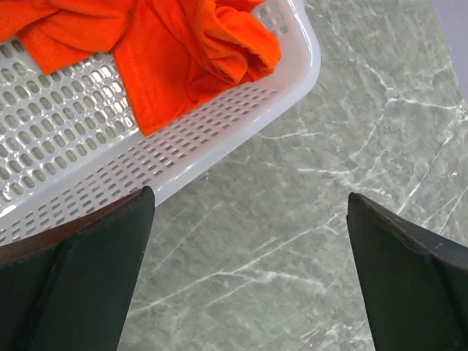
(1) From the orange t-shirt seen at (161,10), is the gripper toward the left or right edge of the image?
A: left
B: right
Solution: B: right
(2) Determine if the white basket seen at (290,79) sits right or left of the orange t-shirt seen at (161,10) in the picture.
A: right
B: left
Solution: A: right
(3) Which way in the image, up or down, should the robot move the orange t-shirt seen at (161,10) to put it at the white basket seen at (290,79)?
A: down
B: up
Solution: A: down
